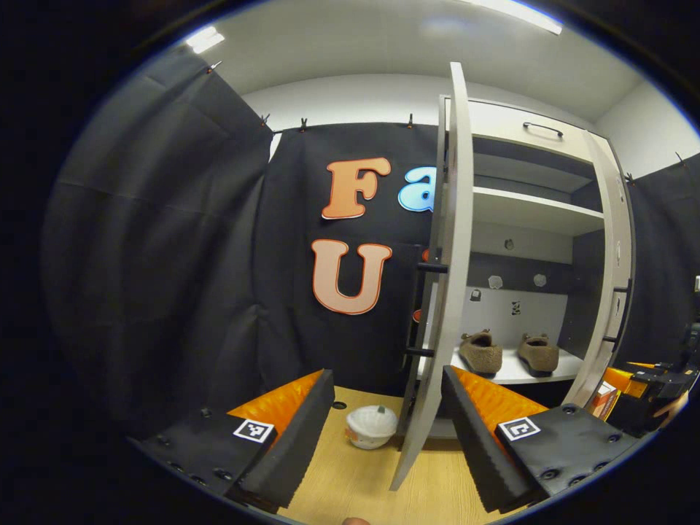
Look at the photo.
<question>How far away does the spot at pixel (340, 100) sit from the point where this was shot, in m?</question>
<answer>Somewhere near 1.095m.</answer>
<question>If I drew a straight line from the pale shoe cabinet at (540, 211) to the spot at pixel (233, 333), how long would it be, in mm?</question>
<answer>The distance is about 1208mm.</answer>
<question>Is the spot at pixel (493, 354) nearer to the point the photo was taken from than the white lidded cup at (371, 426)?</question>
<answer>yes</answer>
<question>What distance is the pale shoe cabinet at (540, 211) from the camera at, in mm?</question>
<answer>Looks like 461mm.</answer>
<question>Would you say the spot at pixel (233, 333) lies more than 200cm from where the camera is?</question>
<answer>no</answer>
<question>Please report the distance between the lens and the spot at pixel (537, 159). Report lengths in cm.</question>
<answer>43.1cm.</answer>
